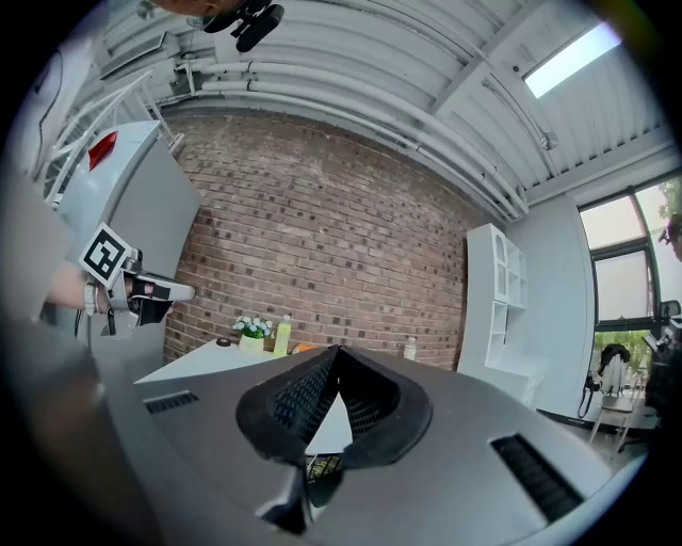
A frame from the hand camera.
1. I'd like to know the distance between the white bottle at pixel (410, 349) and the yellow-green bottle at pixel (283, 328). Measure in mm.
778 mm
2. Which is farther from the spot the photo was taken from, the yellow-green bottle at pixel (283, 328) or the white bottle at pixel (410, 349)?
the white bottle
